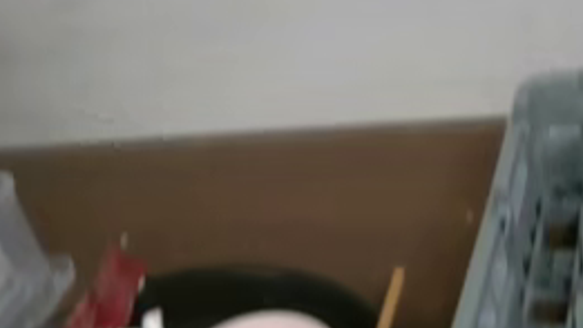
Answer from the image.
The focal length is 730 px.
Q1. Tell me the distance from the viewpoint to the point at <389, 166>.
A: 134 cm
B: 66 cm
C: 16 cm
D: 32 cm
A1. B

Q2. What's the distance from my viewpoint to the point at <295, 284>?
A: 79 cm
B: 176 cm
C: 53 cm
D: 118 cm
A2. C

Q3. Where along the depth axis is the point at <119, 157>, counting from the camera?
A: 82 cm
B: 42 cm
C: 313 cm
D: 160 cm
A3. A

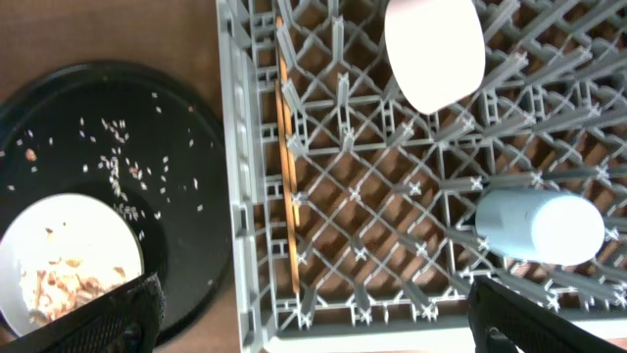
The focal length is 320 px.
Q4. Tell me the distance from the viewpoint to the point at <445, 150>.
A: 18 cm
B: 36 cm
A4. B

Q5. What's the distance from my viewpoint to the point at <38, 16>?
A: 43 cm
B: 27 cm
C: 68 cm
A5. A

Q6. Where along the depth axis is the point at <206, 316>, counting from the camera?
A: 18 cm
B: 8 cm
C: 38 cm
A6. C

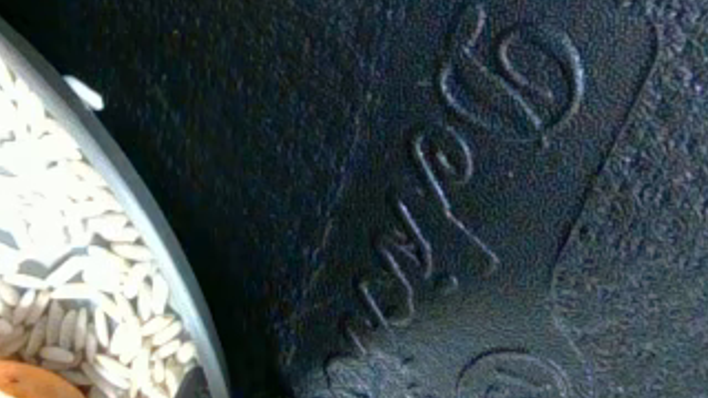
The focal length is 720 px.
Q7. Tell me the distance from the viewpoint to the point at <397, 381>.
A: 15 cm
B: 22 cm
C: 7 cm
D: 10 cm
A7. D

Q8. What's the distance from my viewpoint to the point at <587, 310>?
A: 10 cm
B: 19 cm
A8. A

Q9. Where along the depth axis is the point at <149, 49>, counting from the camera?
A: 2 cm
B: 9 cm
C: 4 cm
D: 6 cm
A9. B

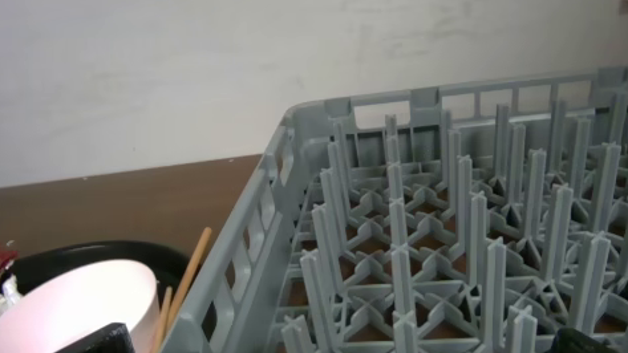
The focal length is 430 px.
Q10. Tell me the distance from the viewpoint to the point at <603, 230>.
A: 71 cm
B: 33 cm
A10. B

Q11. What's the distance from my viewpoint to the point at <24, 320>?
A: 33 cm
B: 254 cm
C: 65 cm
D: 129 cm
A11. A

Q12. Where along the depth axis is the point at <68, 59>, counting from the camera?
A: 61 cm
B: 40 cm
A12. A

